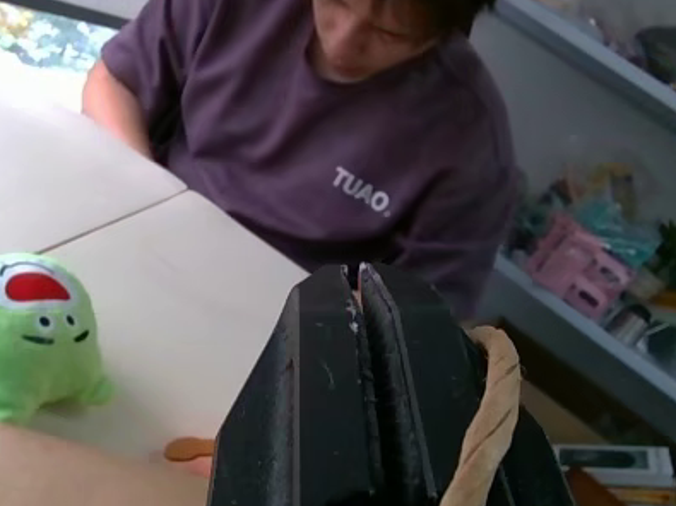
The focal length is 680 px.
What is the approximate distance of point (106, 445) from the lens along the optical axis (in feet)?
1.026

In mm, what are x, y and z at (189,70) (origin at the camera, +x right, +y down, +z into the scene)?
(-196, -241, 872)

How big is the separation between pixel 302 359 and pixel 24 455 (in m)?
0.237

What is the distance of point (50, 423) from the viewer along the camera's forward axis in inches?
11.91

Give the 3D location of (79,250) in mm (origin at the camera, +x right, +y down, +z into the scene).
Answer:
(-173, -2, 440)

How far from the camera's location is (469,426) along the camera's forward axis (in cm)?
6.3

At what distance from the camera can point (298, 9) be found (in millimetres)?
806

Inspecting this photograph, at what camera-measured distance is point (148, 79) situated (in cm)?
88.2

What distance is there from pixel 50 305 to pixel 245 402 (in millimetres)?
250

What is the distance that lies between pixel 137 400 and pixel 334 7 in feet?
1.522

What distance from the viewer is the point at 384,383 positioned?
70 millimetres

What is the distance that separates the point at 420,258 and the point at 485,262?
0.293 feet

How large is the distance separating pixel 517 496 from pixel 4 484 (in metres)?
0.242

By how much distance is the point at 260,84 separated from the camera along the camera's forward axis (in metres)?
0.846

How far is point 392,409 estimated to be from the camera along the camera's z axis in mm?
66

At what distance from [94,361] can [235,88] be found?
60.6 cm

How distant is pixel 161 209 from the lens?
57.6cm

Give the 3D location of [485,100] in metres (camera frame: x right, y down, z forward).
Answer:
(0.177, -0.186, 0.831)
